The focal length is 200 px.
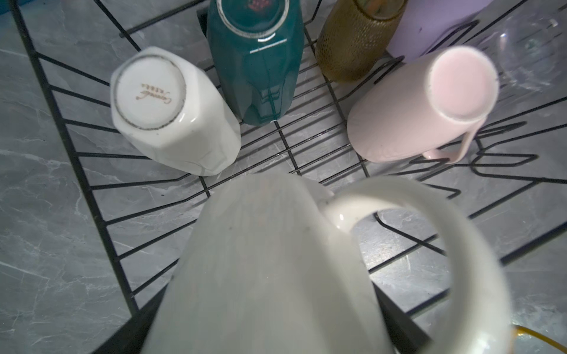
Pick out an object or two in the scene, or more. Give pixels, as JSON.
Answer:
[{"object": "cream-white ceramic mug", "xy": [260, 260]}]

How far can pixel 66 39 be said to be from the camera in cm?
26.2

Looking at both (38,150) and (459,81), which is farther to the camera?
(38,150)

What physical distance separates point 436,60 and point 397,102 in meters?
0.03

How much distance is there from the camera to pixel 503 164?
0.27m

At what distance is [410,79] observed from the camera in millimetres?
149

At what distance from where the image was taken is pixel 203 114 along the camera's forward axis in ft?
0.43

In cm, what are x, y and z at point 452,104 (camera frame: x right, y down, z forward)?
(12.6, -4.9, 13.8)

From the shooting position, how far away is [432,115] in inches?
5.53

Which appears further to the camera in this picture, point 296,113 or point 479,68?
point 296,113

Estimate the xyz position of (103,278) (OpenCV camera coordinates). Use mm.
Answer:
(-214, 118, 250)

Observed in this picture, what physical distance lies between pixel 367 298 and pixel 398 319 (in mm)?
19

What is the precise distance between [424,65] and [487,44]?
8.2 cm

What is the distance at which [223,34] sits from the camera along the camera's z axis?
128 mm

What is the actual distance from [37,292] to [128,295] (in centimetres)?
23.1

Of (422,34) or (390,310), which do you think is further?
(422,34)

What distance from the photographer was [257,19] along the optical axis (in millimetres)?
126

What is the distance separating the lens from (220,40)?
0.13 m
